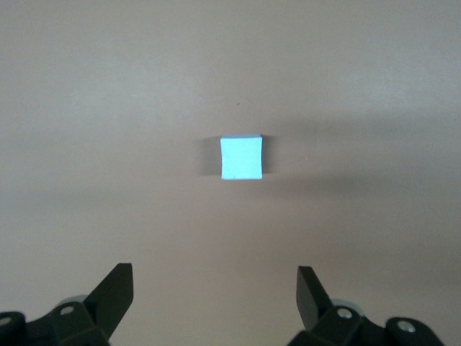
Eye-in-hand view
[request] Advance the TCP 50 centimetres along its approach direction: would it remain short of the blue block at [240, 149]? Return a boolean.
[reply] false
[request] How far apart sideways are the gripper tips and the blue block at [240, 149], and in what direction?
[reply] Looks like 0.8 inches right.
